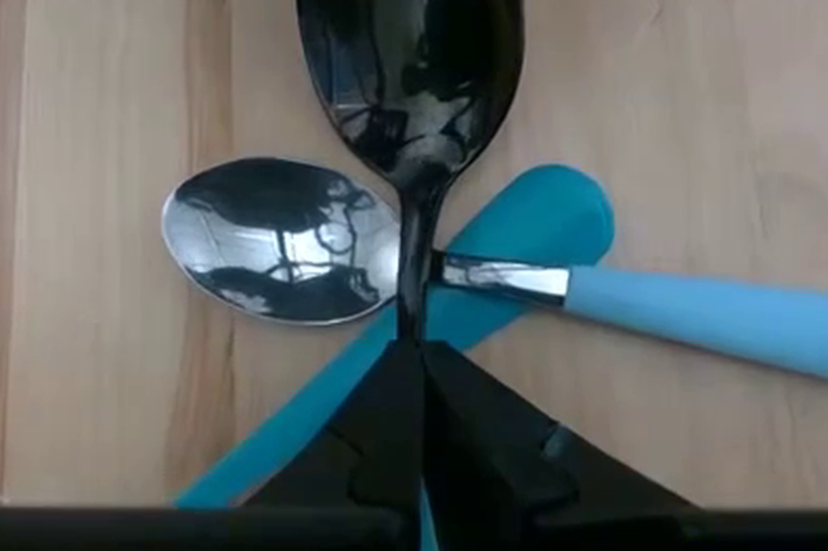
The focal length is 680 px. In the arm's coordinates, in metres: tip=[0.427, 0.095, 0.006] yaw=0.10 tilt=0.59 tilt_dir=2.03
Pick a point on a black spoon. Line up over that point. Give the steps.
Black spoon: pixel (409, 17)
Spot straight below the gripper: (423, 368)
Gap right in the picture ≈ 0.001 m
Gap up in the picture ≈ 0.057 m
Picture right, in the arm's axes = (cos(yaw), sin(yaw)) = (cos(0.10), sin(0.10)) = (0.995, 0.100)
Picture up, in the arm's axes = (-sin(yaw), cos(yaw)) = (-0.100, 0.995)
Move = gap right × picture right + gap up × picture up = 0.001 × (0.995, 0.100) + 0.057 × (-0.100, 0.995) = (-0.005, 0.057) m
Target = tip + move = (0.427, 0.095) + (-0.005, 0.057) = (0.422, 0.152) m
Length of the move = √((-0.005)² + 0.057²) = 0.057 m
Lined up before the move (within 0.02 m)? 0.057 ≥ 0.02, so no
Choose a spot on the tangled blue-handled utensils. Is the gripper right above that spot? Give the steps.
Tangled blue-handled utensils: pixel (766, 315)
Spot straight below the gripper: (423, 368)
Gap right in the picture ≈ 0.054 m
Gap up in the picture ≈ 0.008 m
Picture right, in the arm's axes = (cos(yaw), sin(yaw)) = (cos(0.10), sin(0.10)) = (0.995, 0.100)
Picture up, in the arm's axes = (-sin(yaw), cos(yaw)) = (-0.100, 0.995)
Move = gap right × picture right + gap up × picture up = 0.054 × (0.995, 0.100) + 0.008 × (-0.100, 0.995) = (0.053, 0.013) m
Target = tip + move = (0.427, 0.095) + (0.053, 0.013) = (0.480, 0.108) m
Length of the move = √(0.053² + 0.013²) = 0.055 m
Lined up (within 0.02 m)? 0.055 ≥ 0.02, so no
